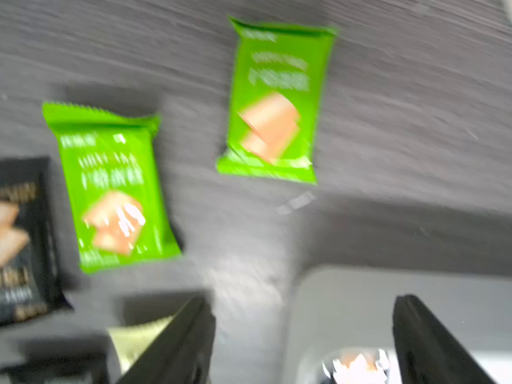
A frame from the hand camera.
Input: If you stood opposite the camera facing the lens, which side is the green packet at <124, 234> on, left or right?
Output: Right.
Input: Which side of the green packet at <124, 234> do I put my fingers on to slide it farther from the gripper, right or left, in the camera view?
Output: Right.
